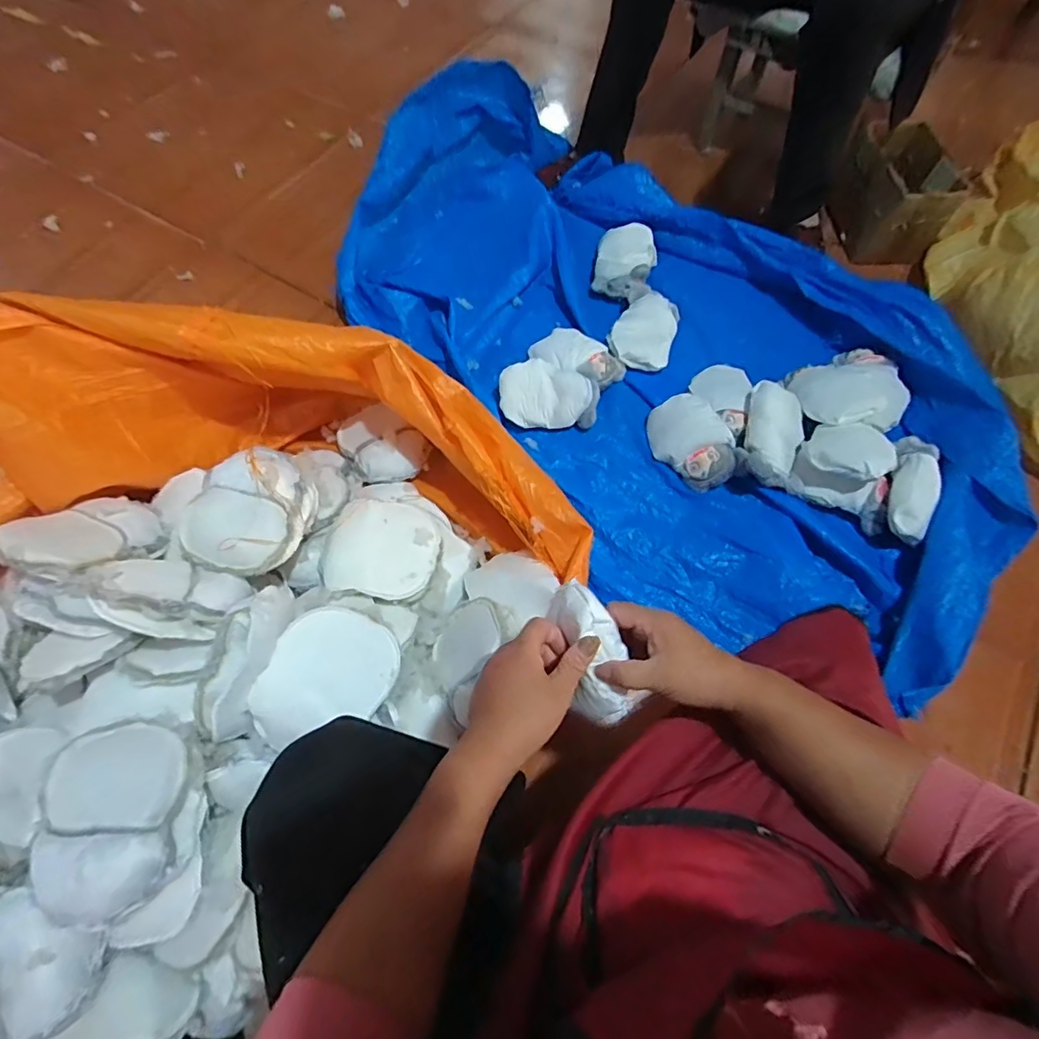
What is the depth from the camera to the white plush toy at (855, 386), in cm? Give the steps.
Edges: (784, 380), (911, 398)
True size parallel to the image plane ≈ 23.5 cm
Apparent size = √((911 - 784)² + (398 - 380)²) = 128 px
Focal length ≈ 520 px
Distance = focal length · true size / apparent size = 520 · 23.5 / 128 = 95.5 cm
